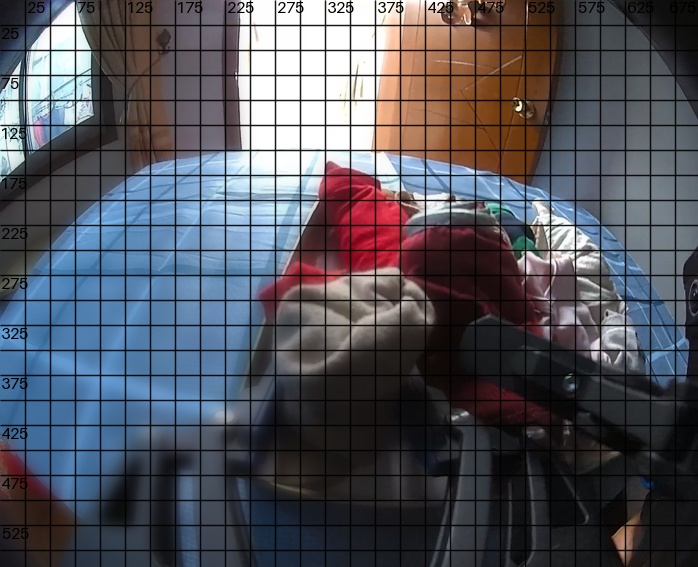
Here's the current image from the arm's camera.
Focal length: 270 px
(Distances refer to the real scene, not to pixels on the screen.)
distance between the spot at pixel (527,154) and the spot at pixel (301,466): 91.1 centimetres
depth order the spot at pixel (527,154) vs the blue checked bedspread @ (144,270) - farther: the spot at pixel (527,154)
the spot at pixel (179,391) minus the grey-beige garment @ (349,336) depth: 5.2 centimetres
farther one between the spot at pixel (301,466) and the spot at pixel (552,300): the spot at pixel (552,300)
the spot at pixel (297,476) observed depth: 8.5 centimetres
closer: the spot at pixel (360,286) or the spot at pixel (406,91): the spot at pixel (360,286)
